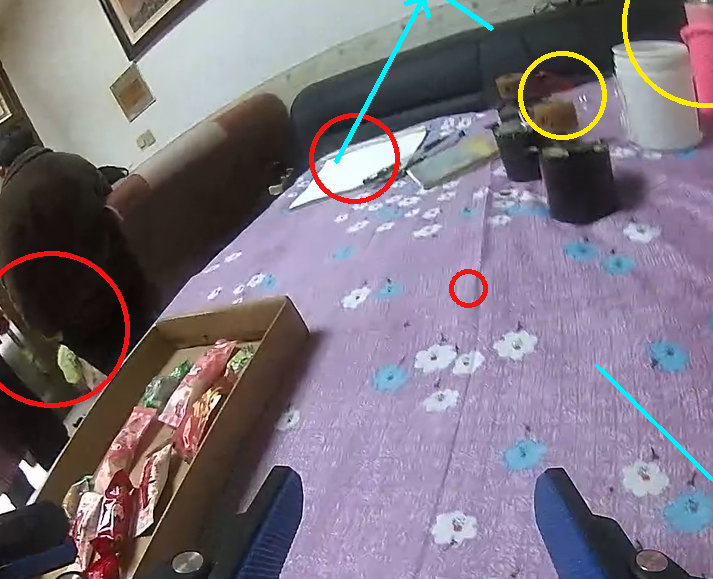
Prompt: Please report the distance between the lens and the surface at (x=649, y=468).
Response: approximately 0.142 meters

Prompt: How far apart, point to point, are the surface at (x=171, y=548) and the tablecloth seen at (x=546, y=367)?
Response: approximately 0.228 meters

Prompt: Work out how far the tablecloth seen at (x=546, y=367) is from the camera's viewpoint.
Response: approximately 0.213 meters

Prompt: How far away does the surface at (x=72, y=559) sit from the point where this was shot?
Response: approximately 0.163 meters

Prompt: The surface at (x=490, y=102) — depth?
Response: approximately 1.286 meters

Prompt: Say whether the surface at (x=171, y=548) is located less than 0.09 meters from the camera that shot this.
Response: no

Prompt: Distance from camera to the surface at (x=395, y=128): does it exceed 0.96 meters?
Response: yes

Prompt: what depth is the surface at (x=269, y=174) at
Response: approximately 1.748 meters

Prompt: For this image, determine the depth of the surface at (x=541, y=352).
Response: approximately 0.224 meters

